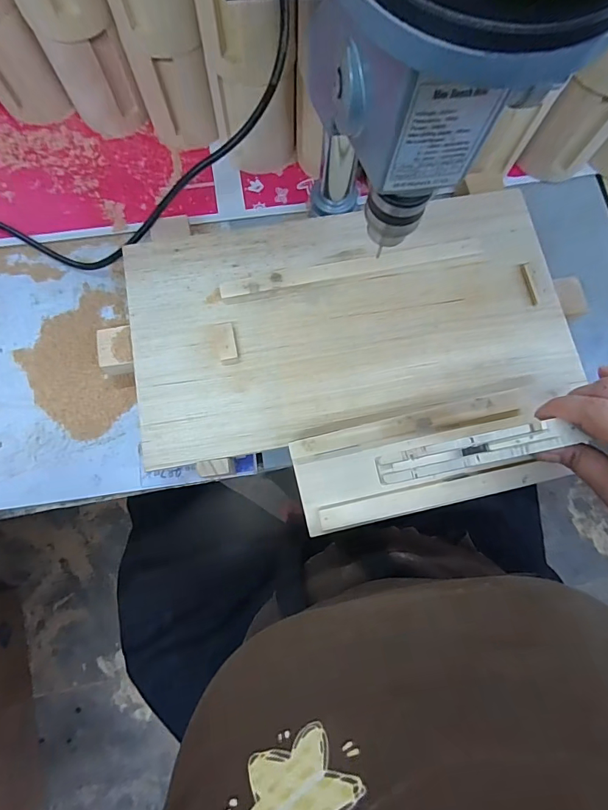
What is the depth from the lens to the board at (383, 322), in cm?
37.3
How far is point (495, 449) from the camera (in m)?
0.254
